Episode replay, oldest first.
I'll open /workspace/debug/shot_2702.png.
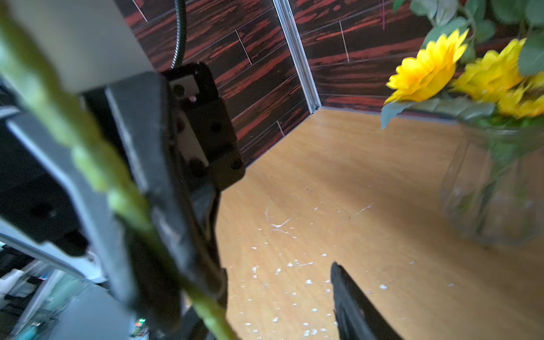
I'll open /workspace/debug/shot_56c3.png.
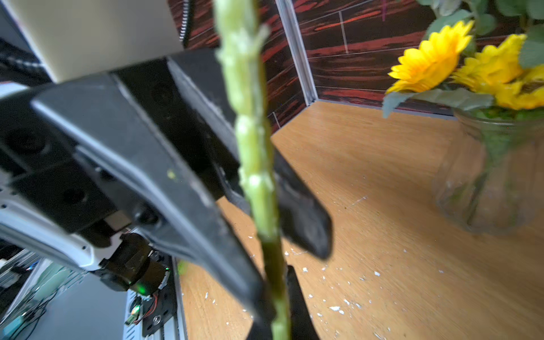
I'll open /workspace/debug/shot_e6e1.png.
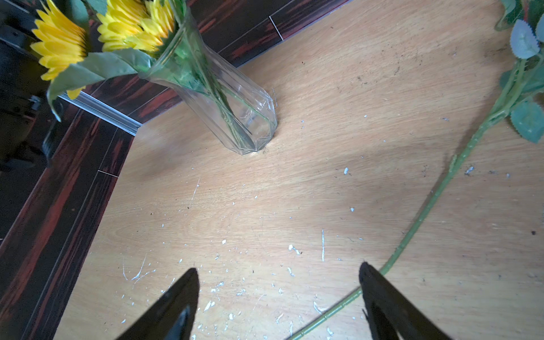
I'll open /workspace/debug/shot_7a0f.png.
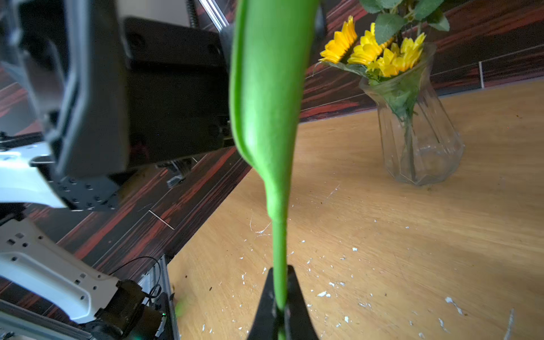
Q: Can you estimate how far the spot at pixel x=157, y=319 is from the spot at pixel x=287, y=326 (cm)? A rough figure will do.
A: 52 centimetres
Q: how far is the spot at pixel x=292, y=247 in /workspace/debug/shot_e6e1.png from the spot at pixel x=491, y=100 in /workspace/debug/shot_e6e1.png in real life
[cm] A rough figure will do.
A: 25 centimetres
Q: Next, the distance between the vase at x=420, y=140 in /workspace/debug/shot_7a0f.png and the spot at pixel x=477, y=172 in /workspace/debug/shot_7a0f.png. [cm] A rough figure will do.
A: 9 centimetres
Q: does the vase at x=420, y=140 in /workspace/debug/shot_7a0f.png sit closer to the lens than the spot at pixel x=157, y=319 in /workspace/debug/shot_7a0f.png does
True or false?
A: true
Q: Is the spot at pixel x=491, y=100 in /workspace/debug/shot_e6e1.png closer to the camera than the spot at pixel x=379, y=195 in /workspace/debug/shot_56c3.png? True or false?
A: true
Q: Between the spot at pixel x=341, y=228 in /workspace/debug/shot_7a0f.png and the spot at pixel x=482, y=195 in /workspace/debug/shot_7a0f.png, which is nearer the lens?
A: the spot at pixel x=482, y=195 in /workspace/debug/shot_7a0f.png
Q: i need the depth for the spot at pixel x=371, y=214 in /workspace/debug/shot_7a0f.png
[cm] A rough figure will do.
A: 33 centimetres
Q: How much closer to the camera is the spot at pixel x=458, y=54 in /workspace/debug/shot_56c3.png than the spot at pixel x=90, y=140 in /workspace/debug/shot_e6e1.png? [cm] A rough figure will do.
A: 48 centimetres
